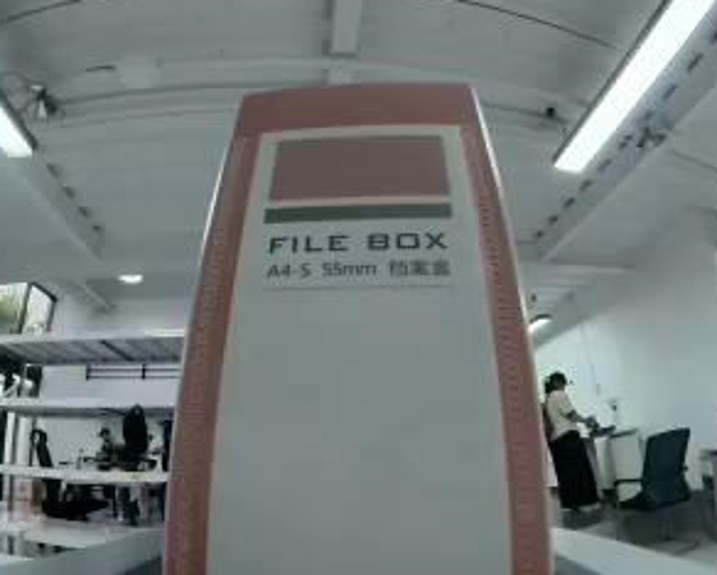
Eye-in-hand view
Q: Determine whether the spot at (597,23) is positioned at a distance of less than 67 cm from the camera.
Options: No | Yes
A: No
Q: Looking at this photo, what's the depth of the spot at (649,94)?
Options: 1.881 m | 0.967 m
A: 1.881 m
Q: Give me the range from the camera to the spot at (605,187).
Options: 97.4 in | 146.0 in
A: 97.4 in
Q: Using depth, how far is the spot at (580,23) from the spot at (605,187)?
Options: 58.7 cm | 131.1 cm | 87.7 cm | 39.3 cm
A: 131.1 cm
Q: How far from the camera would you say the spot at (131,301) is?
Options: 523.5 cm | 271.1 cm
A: 523.5 cm
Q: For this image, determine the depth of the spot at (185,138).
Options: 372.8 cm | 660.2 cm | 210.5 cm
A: 210.5 cm
